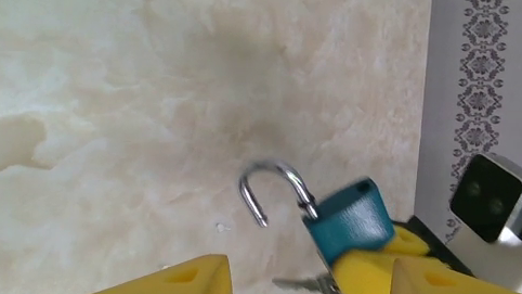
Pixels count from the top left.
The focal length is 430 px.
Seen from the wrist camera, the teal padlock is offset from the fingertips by 1.7 centimetres to the right.
